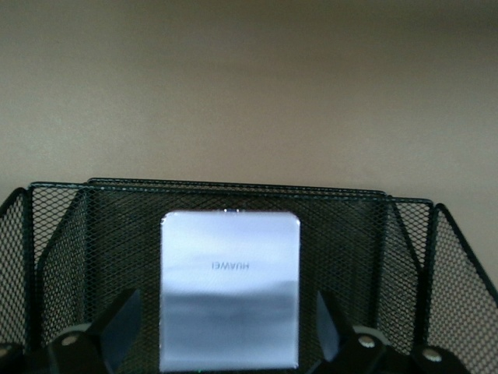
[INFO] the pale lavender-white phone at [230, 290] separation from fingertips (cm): 1.3
